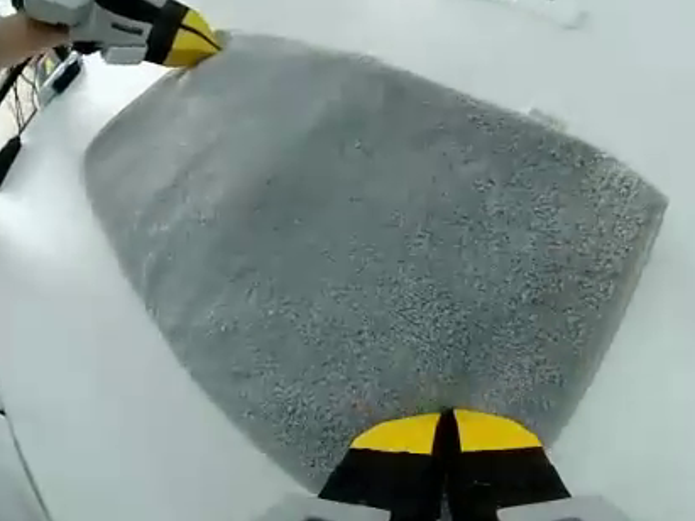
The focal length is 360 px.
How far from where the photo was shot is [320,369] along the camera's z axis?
119 millimetres

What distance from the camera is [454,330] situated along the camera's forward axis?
0.11 metres

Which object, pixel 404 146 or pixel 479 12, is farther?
pixel 479 12

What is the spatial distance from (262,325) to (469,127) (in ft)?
0.38

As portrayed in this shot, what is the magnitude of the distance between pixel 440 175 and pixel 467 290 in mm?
48

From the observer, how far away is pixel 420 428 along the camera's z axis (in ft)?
0.30

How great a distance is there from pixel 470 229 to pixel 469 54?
138 mm

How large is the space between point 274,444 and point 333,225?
0.09 m

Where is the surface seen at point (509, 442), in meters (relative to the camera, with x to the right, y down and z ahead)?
(0.040, 0.049, 0.079)

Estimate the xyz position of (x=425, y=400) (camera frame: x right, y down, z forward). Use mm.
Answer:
(24, 46, 108)

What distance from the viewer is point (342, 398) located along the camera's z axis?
0.372 ft

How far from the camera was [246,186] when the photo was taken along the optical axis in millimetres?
154

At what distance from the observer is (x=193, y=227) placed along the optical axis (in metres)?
0.15

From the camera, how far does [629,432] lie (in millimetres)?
95

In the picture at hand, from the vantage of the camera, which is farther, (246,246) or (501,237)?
(246,246)

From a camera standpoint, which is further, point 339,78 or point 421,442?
point 339,78

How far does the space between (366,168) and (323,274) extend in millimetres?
47

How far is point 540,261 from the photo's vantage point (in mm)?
111

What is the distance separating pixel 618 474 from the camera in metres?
0.09

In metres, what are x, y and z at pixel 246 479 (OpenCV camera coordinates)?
(-0.048, 0.090, 0.127)

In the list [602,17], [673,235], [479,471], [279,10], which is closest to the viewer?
[479,471]

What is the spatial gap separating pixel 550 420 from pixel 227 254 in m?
0.14

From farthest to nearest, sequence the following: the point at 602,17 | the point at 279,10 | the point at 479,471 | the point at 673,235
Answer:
the point at 279,10, the point at 602,17, the point at 673,235, the point at 479,471
